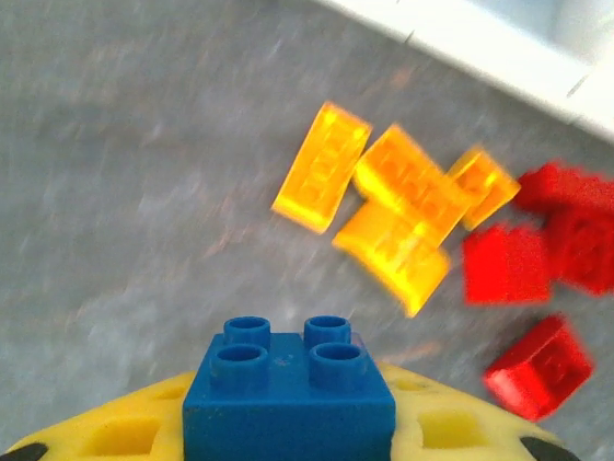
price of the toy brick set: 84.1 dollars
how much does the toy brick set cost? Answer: 84.1 dollars
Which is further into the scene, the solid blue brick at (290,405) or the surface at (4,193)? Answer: The more distant is the surface at (4,193).
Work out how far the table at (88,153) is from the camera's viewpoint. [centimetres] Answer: Approximately 21.7 cm.
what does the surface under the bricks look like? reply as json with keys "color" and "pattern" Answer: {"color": "dark grey", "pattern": "mottled"}
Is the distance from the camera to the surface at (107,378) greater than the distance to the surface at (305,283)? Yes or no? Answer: No.
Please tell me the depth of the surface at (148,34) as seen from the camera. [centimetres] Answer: Roughly 23.8 cm from the viewpoint.
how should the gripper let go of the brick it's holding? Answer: lower it until it rests on the surface, then open the jaws slowly so it doesn't tip.
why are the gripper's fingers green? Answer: they're not green, they're yellow
